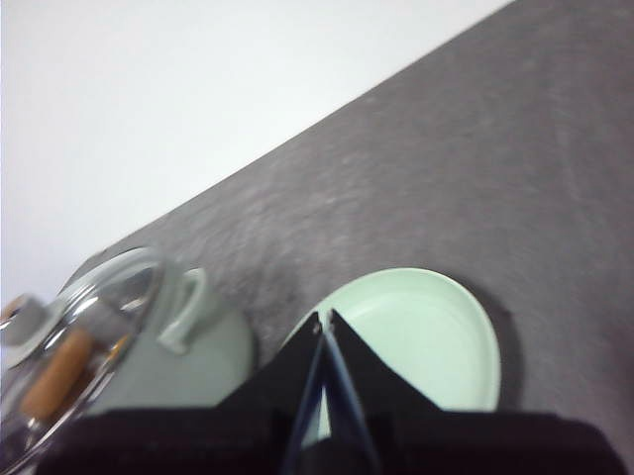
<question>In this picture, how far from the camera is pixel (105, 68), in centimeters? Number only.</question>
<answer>78.8</answer>
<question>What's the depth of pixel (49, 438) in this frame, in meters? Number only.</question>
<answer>0.293</answer>
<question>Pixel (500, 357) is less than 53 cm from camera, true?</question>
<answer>Yes</answer>
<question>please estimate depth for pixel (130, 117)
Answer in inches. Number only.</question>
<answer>33.4</answer>
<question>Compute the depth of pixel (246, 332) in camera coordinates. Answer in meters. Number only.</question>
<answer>0.430</answer>
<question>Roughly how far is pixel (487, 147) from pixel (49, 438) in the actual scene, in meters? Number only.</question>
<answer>0.447</answer>
